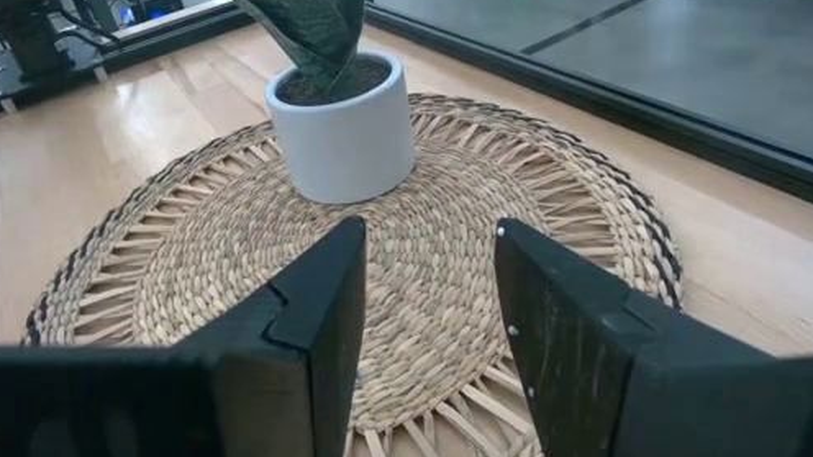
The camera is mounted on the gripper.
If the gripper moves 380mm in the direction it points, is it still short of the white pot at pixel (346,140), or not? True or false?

false

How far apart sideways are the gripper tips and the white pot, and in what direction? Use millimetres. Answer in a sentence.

To line the gripper up with the white pot, it needs to move 33mm left.

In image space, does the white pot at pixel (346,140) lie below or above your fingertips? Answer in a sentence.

In the frame, the white pot at pixel (346,140) is above the fingertips.

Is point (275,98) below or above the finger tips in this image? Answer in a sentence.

Point (275,98) appears above the finger tips in the image.

